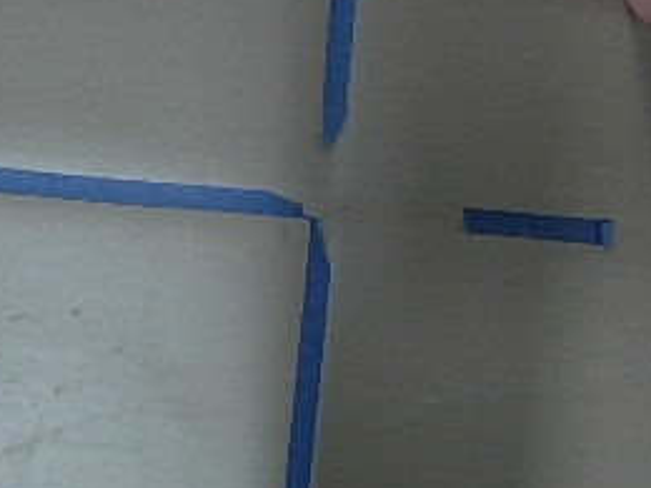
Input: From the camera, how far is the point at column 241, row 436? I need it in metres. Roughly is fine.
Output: 0.48 m.
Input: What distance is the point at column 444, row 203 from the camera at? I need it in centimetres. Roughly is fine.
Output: 47 cm.
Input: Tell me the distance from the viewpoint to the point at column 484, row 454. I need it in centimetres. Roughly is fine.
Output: 49 cm.
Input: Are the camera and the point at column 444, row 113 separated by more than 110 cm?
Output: No.
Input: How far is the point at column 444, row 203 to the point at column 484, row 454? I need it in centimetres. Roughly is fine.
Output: 11 cm.
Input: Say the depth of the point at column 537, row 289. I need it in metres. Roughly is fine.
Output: 0.48 m.
